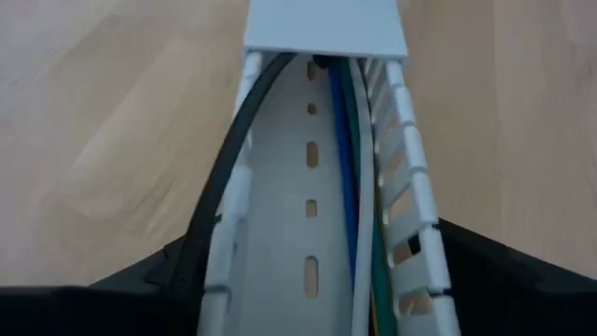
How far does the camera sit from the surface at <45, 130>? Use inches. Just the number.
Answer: 5.0
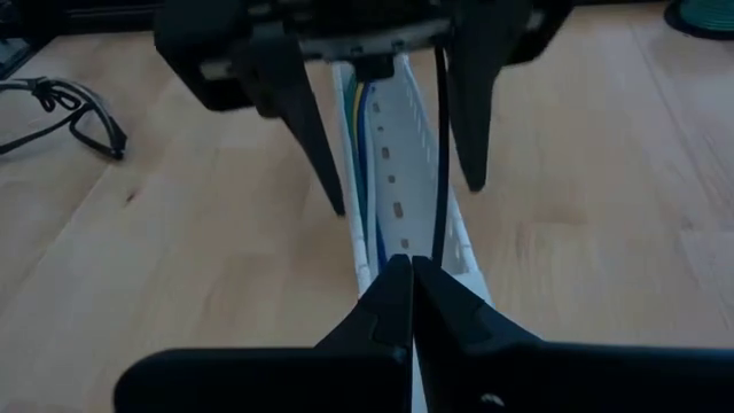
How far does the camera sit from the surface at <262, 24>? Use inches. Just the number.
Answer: 6.2
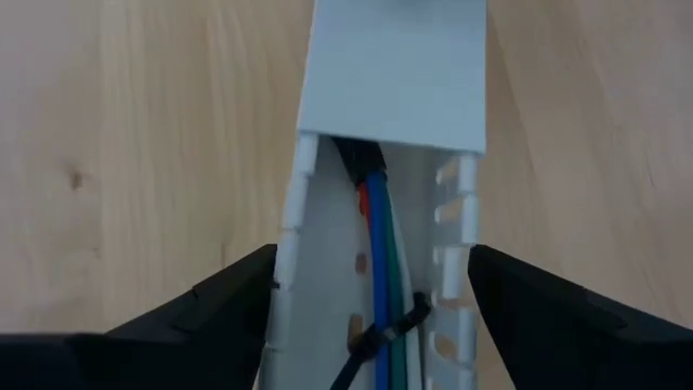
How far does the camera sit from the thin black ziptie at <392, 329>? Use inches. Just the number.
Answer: 4.6
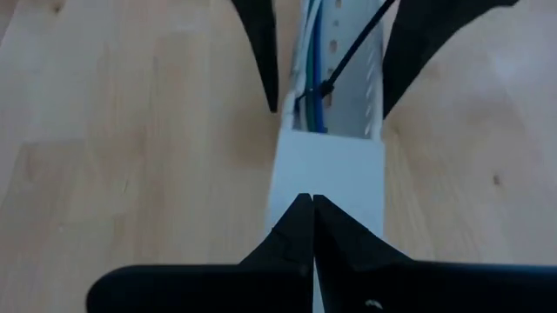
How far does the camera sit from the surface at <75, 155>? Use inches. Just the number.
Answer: 7.7
